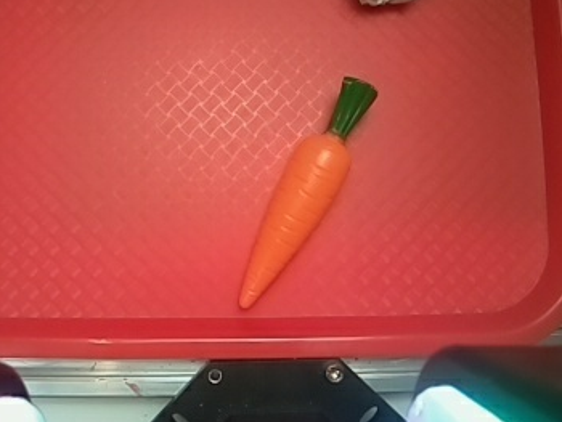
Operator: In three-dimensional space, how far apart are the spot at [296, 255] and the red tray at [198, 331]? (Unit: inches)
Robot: 2.6 in
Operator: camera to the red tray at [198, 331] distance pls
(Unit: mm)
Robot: 269 mm
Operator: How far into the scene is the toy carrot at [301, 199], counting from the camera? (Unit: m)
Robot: 0.280 m
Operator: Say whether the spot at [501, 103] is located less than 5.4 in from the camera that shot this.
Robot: nope
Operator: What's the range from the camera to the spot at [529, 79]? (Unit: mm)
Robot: 312 mm
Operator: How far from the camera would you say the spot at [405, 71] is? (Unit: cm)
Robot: 30.5 cm
